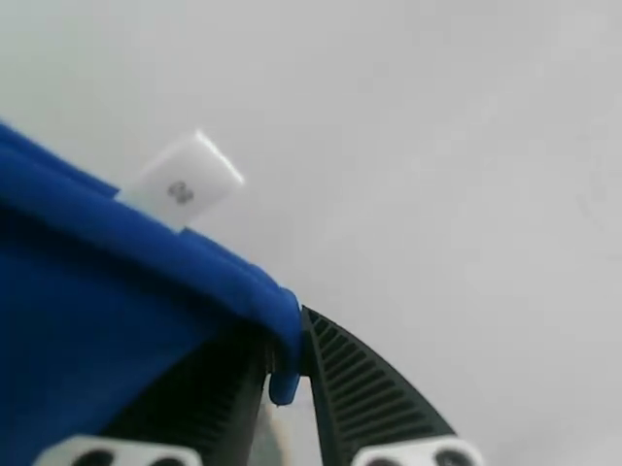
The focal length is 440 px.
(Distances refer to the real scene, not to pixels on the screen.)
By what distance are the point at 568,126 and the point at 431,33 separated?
0.698 ft

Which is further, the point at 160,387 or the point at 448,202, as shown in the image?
the point at 448,202

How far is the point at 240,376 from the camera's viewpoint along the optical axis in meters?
0.10

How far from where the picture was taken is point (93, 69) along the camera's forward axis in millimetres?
490

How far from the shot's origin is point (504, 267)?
1.985ft

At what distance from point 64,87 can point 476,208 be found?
53.2cm

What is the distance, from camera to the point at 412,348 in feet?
2.14

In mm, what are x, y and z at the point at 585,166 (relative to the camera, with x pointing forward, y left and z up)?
(564, -340, 86)

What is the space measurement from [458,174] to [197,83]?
36.3 centimetres

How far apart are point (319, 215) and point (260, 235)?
0.10m

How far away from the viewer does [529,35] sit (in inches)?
21.48

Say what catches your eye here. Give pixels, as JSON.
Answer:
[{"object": "white tag", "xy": [186, 185]}]

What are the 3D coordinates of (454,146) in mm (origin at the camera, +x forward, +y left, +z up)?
(605, -185, 121)

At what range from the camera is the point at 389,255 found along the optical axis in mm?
653

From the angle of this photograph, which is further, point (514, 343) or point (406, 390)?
point (514, 343)

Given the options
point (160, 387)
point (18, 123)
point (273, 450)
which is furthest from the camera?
point (273, 450)

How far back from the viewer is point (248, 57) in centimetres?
53.0

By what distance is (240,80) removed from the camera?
546 millimetres
